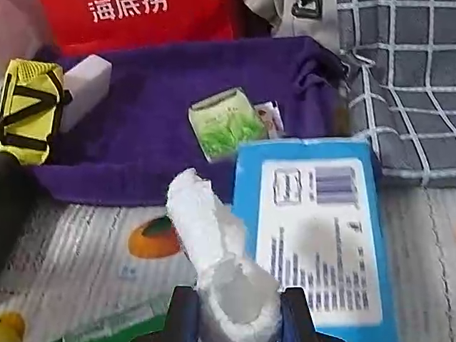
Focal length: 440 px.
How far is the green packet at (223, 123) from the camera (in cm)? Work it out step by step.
True size ~ 5.3 cm
Opposite edges: (197, 137), (253, 109)
Size in pixels = sqrt((253 - 197)**2 + (137 - 109)**2) = 63 px
Distance from the camera = focal length * true size / size in pixels = 440 * 5.3 / 63 = 37.0 cm
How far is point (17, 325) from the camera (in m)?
0.285
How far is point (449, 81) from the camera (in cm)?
39.1
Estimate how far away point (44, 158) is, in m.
0.384
